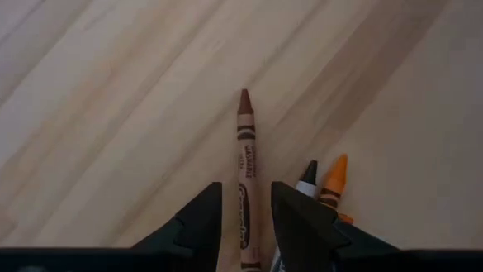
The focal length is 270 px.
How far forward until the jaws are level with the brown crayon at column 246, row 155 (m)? 0.019
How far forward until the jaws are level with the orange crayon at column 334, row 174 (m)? 0.014
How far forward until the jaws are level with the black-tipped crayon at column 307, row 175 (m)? 0.014
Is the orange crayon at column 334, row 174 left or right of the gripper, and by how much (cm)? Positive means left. -3.9
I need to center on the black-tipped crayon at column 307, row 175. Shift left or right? right
